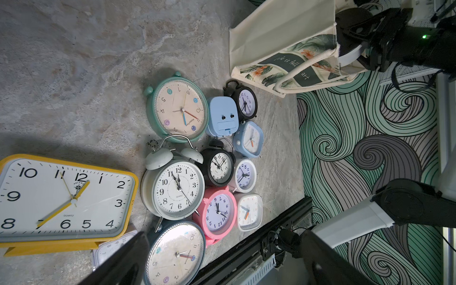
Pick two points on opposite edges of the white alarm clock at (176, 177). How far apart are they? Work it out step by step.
Actual size ≈ 11.2 cm
Endpoints: (145, 171), (204, 183)
Size in pixels = √((204 − 145)² + (183 − 171)²) = 60 px
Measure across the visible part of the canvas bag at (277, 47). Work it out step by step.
Actual size ≈ 25.5 cm
Endpoints: (229, 58), (336, 35)
Size in pixels = √((336 − 229)² + (58 − 35)²) = 109 px
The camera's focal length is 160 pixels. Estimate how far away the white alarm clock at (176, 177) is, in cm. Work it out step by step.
Depth = focal length × actual size ÷ size in pixels = 160 × 11.2 ÷ 60 = 29.9 cm
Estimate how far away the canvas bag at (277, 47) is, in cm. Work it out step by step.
Depth = focal length × actual size ÷ size in pixels = 160 × 25.5 ÷ 109 = 37.4 cm
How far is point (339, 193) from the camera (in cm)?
70.2
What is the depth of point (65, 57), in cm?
24.3
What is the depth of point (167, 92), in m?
0.31
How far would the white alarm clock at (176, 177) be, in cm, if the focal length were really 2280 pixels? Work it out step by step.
Depth = focal length × actual size ÷ size in pixels = 2280 × 11.2 ÷ 60 = 425.6 cm
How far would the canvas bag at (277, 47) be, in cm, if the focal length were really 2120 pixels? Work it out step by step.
Depth = focal length × actual size ÷ size in pixels = 2120 × 25.5 ÷ 109 = 496.0 cm
